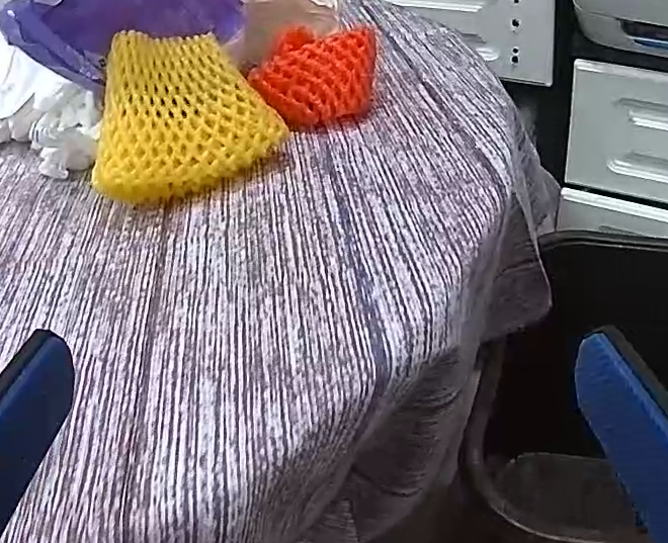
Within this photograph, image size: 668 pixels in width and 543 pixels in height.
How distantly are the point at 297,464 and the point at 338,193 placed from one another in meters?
0.146

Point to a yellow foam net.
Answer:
(178, 121)

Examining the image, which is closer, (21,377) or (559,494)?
(21,377)

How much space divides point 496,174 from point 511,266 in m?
0.075

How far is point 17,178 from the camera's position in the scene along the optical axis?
338 mm

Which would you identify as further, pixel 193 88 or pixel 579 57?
pixel 579 57

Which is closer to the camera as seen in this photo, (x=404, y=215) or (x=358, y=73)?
(x=404, y=215)

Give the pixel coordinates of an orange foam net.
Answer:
(315, 76)

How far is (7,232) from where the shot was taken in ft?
0.962

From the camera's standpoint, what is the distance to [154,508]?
0.169m

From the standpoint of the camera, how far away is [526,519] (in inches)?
12.48

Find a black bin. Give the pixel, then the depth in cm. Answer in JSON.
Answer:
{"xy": [639, 319], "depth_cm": 53.0}

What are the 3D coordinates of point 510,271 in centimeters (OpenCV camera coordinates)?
(10.2, 0.2, 35.4)

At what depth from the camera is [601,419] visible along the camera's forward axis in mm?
103

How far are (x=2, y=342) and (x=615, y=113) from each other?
692 mm

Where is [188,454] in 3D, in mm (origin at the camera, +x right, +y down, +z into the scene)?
(-44, 58, 185)

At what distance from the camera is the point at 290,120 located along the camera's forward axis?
1.167ft

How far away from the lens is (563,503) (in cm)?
60.9

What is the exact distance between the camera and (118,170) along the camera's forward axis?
27.4 cm

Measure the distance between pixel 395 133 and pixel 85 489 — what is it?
0.247 meters
